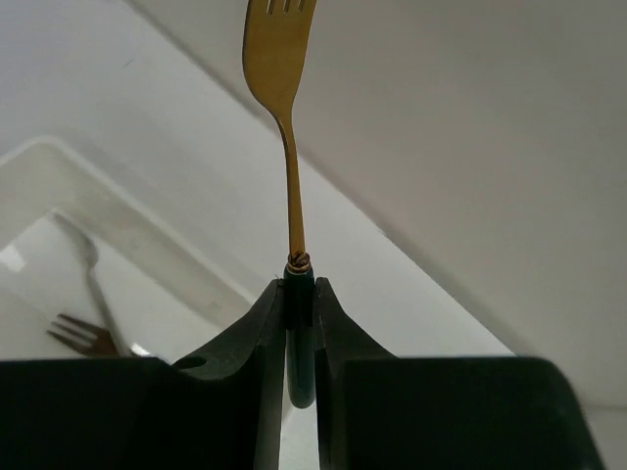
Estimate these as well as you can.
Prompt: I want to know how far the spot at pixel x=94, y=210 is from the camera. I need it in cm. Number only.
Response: 30.9

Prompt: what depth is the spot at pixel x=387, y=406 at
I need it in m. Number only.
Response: 0.031

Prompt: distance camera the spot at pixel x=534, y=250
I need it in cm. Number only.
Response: 42.8

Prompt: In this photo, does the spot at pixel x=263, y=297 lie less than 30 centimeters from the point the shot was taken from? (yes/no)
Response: Yes

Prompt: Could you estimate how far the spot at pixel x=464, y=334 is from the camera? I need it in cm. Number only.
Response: 52.3

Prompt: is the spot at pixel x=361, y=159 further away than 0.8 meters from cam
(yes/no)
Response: No

